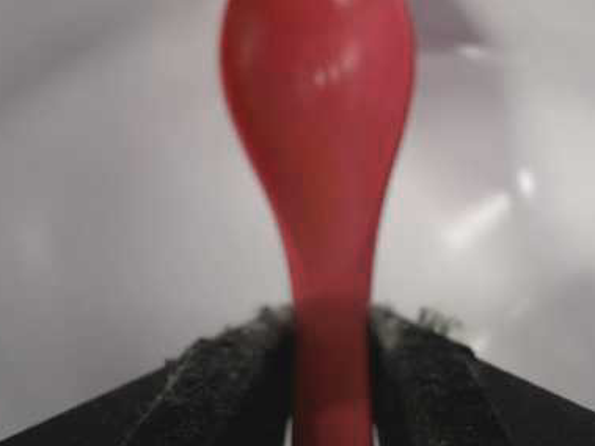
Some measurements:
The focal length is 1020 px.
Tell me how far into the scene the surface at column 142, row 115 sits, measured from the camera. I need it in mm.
220 millimetres

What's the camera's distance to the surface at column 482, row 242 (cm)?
23.0 centimetres

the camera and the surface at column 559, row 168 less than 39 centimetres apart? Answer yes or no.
yes

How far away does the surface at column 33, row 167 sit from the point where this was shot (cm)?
20.6 centimetres

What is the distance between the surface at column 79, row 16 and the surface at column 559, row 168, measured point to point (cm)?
10.3 centimetres

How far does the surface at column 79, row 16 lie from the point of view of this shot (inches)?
7.9 inches

